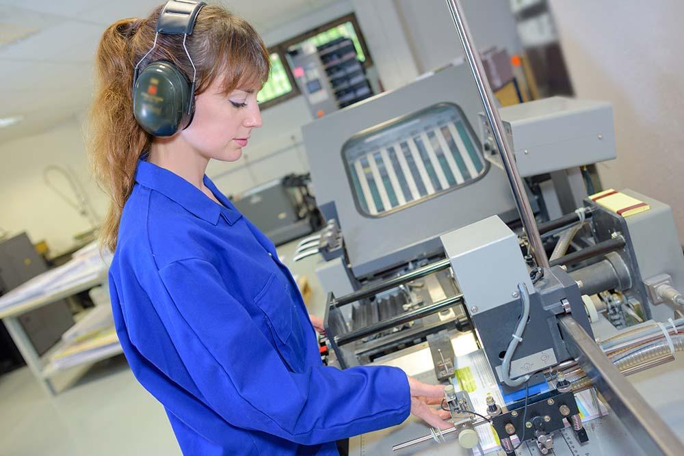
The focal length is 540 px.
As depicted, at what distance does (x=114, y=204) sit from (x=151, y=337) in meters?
0.32

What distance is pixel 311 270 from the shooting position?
498cm

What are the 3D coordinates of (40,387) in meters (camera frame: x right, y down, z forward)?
(-2.56, 1.35, 4.61)

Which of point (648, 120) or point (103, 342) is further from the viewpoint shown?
point (103, 342)

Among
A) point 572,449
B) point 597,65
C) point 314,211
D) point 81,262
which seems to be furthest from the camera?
point 314,211

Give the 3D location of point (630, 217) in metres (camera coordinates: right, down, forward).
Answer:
(0.64, -0.02, 1.21)

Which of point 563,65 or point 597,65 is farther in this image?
point 563,65

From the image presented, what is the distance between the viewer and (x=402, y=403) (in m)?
0.93

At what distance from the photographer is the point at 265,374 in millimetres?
838

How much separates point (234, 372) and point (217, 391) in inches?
1.9

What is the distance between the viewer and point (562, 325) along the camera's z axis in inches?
34.6

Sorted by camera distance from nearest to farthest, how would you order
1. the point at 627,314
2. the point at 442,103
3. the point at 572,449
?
1. the point at 572,449
2. the point at 627,314
3. the point at 442,103

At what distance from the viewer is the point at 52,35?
12.0 ft

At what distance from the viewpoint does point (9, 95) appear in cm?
478

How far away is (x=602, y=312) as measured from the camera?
1323 mm

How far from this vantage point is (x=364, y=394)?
0.91 meters

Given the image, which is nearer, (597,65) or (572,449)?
(572,449)

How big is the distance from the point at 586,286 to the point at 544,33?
494 cm

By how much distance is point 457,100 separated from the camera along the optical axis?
2.09m

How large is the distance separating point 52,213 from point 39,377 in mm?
4324

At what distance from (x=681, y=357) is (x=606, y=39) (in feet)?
7.14

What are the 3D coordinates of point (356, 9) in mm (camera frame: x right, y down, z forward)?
(185, -2753, 6848)

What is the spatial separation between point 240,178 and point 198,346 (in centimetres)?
686
